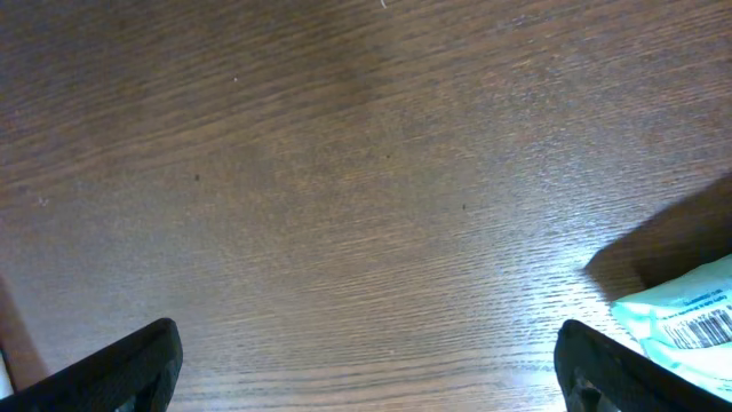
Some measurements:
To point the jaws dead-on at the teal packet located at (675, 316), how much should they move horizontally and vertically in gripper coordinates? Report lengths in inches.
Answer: You'd move 5.3 in right and 1.5 in down.
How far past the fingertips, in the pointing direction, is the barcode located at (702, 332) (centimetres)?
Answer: 4.6 cm ahead.
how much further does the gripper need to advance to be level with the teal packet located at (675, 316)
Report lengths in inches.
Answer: 2.1 in from the fingertips.
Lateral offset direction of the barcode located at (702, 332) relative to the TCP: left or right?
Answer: It's right for the barcode located at (702, 332).
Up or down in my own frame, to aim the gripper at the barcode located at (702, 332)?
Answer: The gripper should go down.
